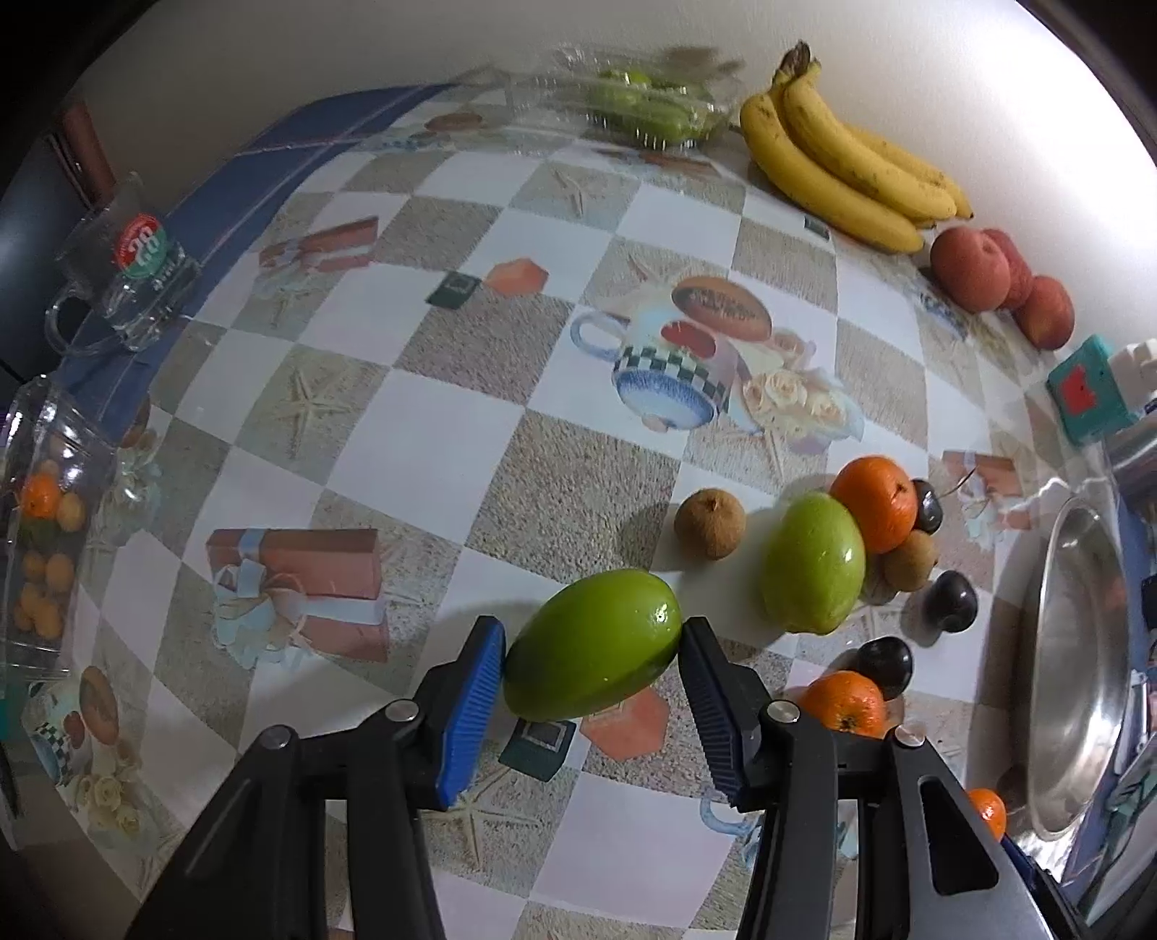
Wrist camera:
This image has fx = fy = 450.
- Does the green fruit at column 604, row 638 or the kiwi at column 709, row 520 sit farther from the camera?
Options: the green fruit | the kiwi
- the kiwi
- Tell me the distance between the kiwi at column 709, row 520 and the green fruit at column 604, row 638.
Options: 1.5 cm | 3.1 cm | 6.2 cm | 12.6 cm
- 6.2 cm
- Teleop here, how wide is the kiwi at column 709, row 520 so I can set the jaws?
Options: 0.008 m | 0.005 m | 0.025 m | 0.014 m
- 0.025 m
